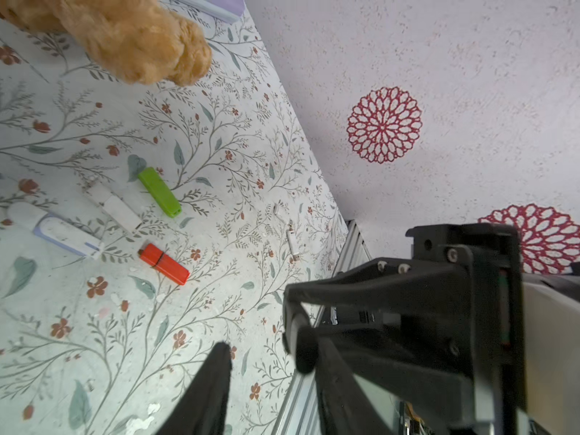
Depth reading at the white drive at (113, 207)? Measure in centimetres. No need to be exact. about 24 cm
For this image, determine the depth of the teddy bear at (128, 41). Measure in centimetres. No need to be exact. about 18 cm
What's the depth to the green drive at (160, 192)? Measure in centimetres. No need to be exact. about 28 cm
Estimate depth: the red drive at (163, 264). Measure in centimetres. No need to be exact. about 26 cm
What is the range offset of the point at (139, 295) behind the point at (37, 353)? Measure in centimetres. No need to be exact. about 7 cm
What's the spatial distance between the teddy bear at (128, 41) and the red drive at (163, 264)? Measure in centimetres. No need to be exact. about 19 cm
